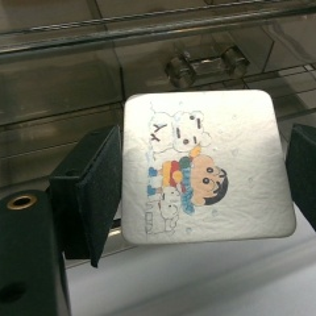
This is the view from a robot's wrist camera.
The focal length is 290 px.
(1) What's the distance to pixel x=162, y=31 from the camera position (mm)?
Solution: Looks like 106 millimetres.
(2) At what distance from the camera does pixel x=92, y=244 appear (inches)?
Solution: Its depth is about 3.0 inches.
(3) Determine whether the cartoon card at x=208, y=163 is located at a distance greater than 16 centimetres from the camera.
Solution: Nope
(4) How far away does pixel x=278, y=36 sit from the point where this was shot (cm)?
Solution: Somewhere near 12.4 centimetres.
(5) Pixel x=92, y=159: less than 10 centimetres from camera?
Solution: Yep
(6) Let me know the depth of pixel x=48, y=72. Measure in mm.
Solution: The depth is 107 millimetres.
